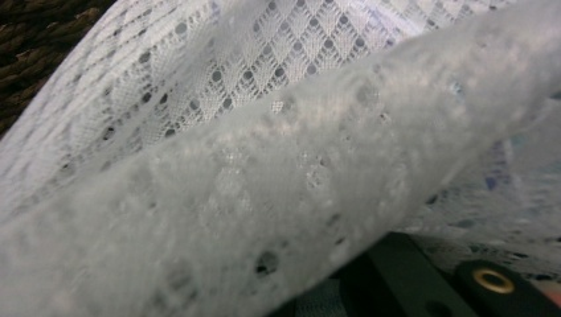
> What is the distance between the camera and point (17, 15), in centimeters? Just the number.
9.9
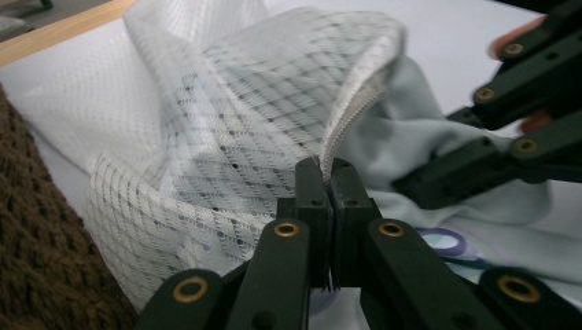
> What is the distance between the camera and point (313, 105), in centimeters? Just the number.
13.3
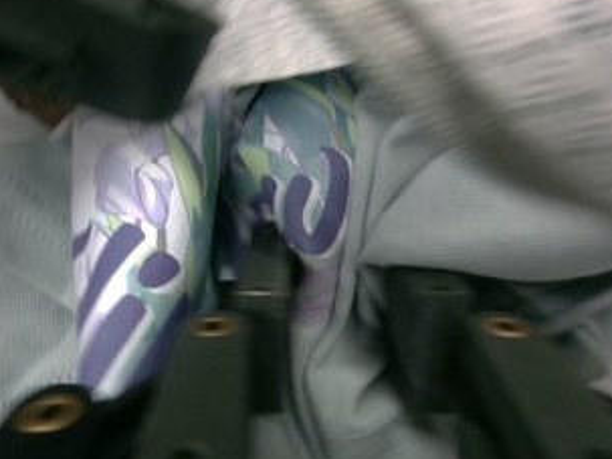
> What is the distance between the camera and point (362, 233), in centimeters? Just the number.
8.5
